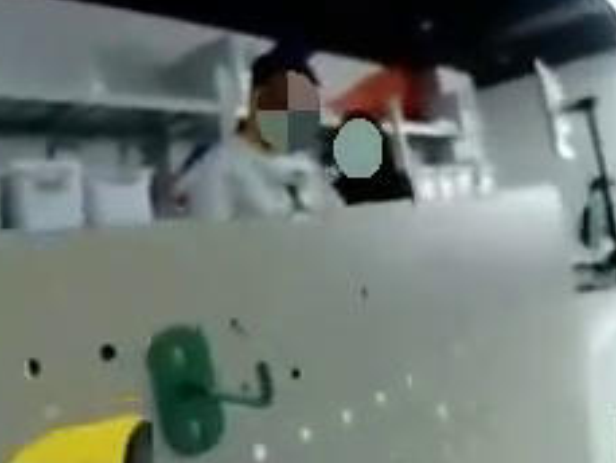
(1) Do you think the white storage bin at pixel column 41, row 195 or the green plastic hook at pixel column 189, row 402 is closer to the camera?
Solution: The green plastic hook.
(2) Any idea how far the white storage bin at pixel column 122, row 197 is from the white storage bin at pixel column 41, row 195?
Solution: 358 millimetres.
